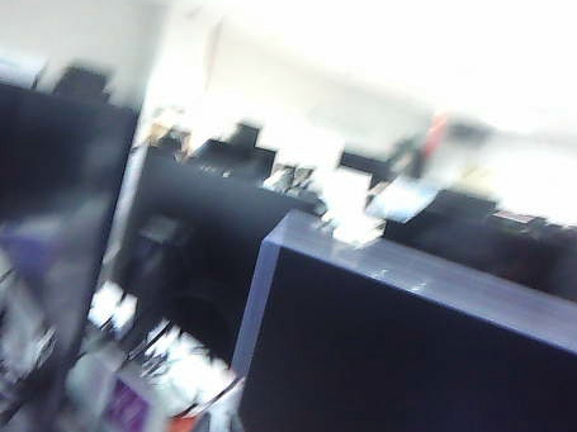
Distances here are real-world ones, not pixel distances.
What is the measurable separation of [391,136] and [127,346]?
14.632ft

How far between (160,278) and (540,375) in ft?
2.531

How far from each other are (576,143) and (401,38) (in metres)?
1.680

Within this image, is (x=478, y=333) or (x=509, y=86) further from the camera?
(x=509, y=86)

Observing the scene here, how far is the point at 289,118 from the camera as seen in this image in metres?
5.459

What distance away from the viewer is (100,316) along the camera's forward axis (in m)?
1.071

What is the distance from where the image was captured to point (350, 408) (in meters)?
0.432

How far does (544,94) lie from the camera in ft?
15.155

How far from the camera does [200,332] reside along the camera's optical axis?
3.269 ft

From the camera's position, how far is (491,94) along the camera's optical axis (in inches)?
191.02

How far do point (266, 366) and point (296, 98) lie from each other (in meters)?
5.108

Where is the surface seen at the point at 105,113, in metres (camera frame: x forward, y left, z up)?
(0.748, 0.241, 0.135)

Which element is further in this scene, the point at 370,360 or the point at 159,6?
the point at 159,6

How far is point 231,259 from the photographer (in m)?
0.957

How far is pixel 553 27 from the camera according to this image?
3.581 metres

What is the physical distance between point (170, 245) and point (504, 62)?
12.809 ft

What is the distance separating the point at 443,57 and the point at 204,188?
3895 mm

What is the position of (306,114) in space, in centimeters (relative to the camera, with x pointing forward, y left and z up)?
(543.3, -16.9, 96.4)

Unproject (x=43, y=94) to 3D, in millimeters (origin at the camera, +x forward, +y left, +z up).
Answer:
(983, 425, 211)

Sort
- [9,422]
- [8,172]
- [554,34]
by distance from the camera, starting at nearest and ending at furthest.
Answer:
[9,422] < [8,172] < [554,34]

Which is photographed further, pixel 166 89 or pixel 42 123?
pixel 166 89

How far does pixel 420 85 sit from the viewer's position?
197.97 inches

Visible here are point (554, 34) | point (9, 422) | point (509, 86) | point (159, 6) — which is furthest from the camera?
point (159, 6)
